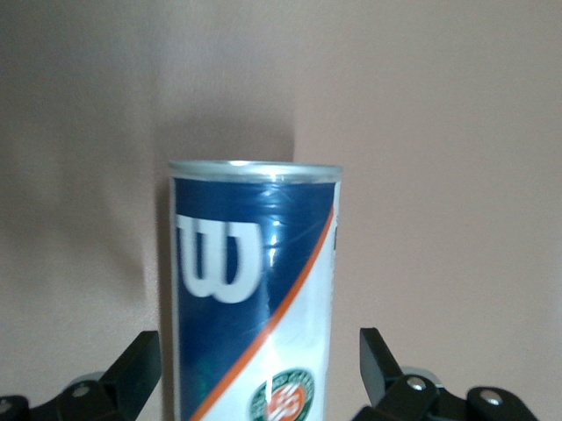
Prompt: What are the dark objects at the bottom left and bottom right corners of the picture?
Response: Black gripper fingers

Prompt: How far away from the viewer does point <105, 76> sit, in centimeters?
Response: 15.4

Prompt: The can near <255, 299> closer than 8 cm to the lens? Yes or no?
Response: No.

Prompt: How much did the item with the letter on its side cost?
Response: Can't tell from the photo

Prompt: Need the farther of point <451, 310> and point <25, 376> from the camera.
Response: point <451, 310>

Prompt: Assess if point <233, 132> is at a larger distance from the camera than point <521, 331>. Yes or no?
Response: No.

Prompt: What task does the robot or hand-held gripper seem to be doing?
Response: It seems to be lining up its open jaws to grasp the object in front of it.

